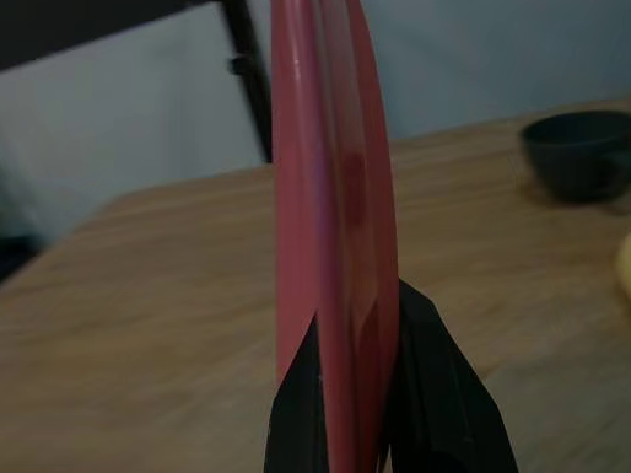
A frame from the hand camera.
How far is pixel (155, 418) located from pixel (298, 461), in inches?
=> 11.3 inches
Given pixel (298, 461) and pixel (162, 429), return the one farther from the camera.
=> pixel (162, 429)
Which would the camera see as farther away: pixel (155, 418) or pixel (394, 358)?
=> pixel (155, 418)
Looking at this photo, what's the depth of pixel (287, 417), in inches?
=> 2.7 inches
Give me the depth of pixel (424, 392). [inches]
=> 2.8 inches
